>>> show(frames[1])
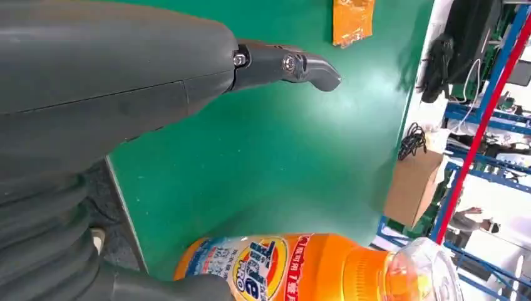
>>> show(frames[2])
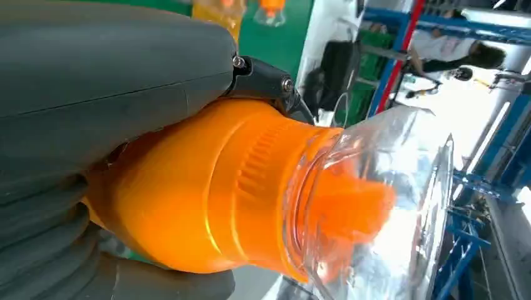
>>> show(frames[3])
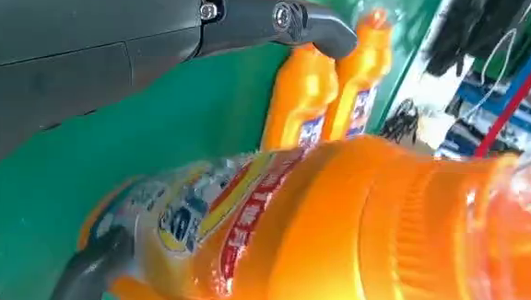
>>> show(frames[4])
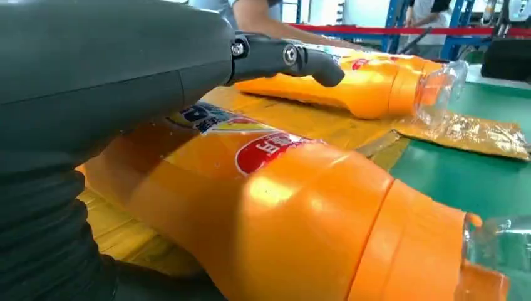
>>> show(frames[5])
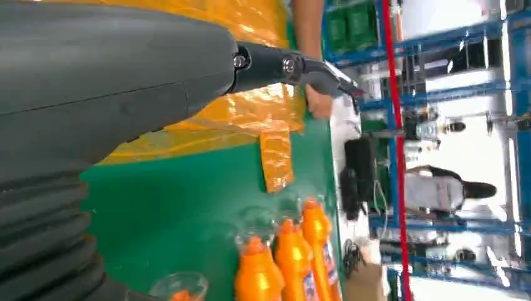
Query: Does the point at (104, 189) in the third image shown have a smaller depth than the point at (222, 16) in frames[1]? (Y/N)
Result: N
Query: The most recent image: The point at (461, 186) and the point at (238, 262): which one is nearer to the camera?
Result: the point at (238, 262)
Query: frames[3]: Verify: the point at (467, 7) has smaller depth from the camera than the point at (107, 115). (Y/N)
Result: N
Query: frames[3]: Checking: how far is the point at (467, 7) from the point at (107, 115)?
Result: about 707 mm
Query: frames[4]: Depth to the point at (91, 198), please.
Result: about 175 mm
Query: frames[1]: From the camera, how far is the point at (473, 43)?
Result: about 748 mm
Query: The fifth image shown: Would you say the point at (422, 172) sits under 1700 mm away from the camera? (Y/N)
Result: N
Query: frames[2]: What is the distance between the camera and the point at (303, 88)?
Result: about 879 mm
